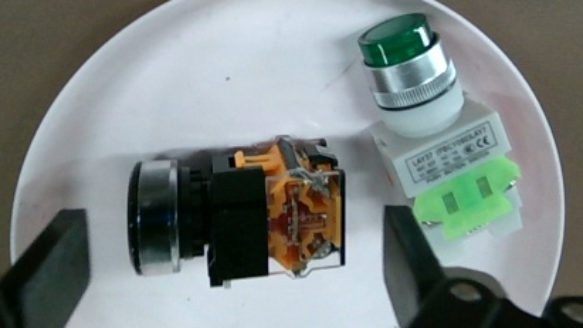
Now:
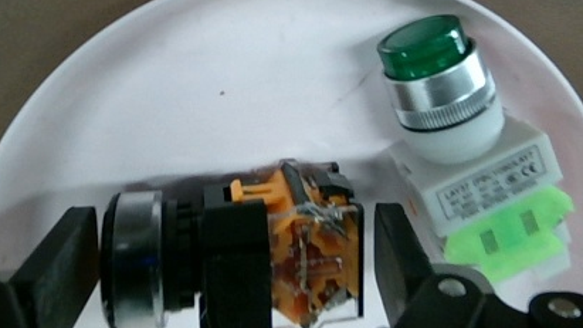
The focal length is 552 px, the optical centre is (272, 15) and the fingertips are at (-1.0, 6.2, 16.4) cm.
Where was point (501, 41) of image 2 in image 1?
[462, 36]
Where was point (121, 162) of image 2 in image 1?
[143, 136]
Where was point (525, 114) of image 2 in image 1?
[482, 96]
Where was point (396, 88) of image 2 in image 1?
[373, 74]
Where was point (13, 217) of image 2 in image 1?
[53, 180]
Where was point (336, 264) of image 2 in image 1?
[322, 220]
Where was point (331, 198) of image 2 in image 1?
[318, 166]
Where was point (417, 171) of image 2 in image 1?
[391, 144]
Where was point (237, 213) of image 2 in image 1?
[240, 176]
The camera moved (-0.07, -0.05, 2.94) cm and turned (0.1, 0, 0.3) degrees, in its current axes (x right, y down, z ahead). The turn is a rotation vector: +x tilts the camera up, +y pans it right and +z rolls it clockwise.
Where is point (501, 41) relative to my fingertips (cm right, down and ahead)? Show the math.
In image 1: (462, 36)
Lens distortion: small
Corrected for the turn = (462, 36) rotated by (-0.1, 0, -0.3) degrees = (462, 36)
Disparity in x = 462 − 501 = -39 px
Pixels from centre = 462 − 272 = 190 px
Depth = (focal length × move right − pixels from centre × move ahead) / disparity = (552 × (-0.07) − 190 × 2.94) / (-39) = (-38.64 − 558.6) / (-39) = -597.24 / (-39) = 15.3 cm
Right of the camera = (x − centre x) × depth / focal length = (501 − 272) × 15.3 / 552 = 6.3 cm
Down from the camera = (y − centre y) × depth / focal length = (41 − 15) × 15.3 / 552 = 0.7 cm
From the fingertips = (right, down, depth) − fingertips = (6.3, 0.7, 15.3) − (-1.0, 6.2, 16.4) = (7.3, -5.5, -1.1) cm
Between the fingers? no
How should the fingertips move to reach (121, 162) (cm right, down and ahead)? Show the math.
In image 1: (143, 136)
Lens distortion: small
Corrected for the turn = (143, 136) rotated by (-0.1, 0, -0.3) degrees = (144, 138)
Disparity in y = 138 − 162 = -24 px
Pixels from centre = 138 − 15 = 123 px
Depth = (focal length × move down − pixels from centre × move ahead) / disparity = (552 × (-0.05) − 123 × 2.94) / (-24) = (-27.6 − 361.62) / (-24) = -389.22 / (-24) = 16.2 cm
Right of the camera = (x − centre x) × depth / focal length = (121 − 272) × 16.2 / 552 = -4.4 cm
Down from the camera = (y − centre y) × depth / focal length = (162 − 15) × 16.2 / 552 = 4.3 cm
From the fingertips = (right, down, depth) − fingertips = (-4.4, 4.3, 16.2) − (-1.0, 6.2, 16.4) = (-3.4, -1.9, -0.2) cm
Between the fingers? no
